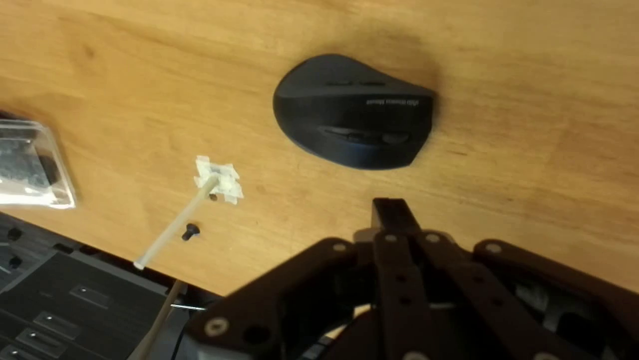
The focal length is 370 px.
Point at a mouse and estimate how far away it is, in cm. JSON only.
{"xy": [353, 114], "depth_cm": 21.0}
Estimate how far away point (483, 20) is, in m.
0.196
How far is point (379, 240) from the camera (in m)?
0.126
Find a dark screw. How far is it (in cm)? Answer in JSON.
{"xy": [191, 228], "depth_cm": 38.2}
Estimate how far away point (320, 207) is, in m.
0.311
